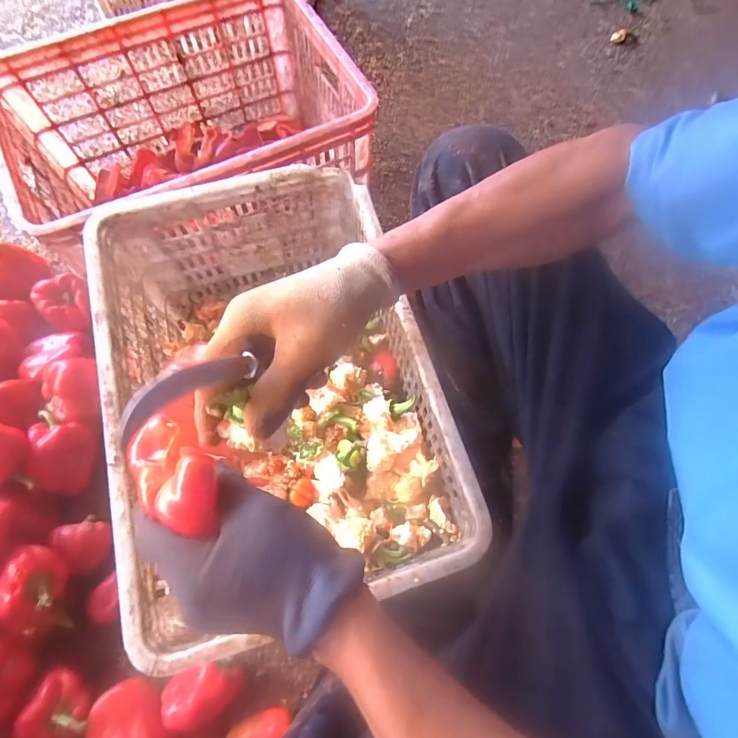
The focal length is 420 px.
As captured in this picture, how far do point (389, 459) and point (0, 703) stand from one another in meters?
0.55

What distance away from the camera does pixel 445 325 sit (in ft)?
1.59

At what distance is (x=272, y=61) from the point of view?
747 mm

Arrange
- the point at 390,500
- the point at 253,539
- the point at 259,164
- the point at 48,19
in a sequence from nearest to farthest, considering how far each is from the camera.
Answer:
1. the point at 253,539
2. the point at 390,500
3. the point at 259,164
4. the point at 48,19

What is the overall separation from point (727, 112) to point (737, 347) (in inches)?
5.79

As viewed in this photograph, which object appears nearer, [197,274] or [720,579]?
[720,579]

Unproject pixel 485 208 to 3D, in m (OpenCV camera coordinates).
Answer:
(0.086, -0.118, 0.310)

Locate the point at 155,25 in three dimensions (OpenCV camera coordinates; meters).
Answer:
(-0.322, -0.518, 0.638)

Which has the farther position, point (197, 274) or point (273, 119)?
point (273, 119)

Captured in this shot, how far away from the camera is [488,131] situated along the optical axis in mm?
949

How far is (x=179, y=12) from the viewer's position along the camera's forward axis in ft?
2.10

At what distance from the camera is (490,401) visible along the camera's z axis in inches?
21.48

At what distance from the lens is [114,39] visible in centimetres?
62.7

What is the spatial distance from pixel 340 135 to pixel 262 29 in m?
0.27

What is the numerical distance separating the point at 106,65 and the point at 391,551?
81.1 cm

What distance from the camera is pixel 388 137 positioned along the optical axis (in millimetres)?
904

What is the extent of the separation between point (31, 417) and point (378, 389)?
54.1 centimetres

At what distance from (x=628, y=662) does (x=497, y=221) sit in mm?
357

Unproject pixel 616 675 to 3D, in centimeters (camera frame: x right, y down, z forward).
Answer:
(19.2, 23.8, 32.9)

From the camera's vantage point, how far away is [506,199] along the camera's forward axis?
315mm

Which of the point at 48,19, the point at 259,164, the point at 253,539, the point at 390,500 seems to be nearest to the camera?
the point at 253,539

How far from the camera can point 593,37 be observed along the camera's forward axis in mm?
804

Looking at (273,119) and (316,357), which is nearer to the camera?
(316,357)
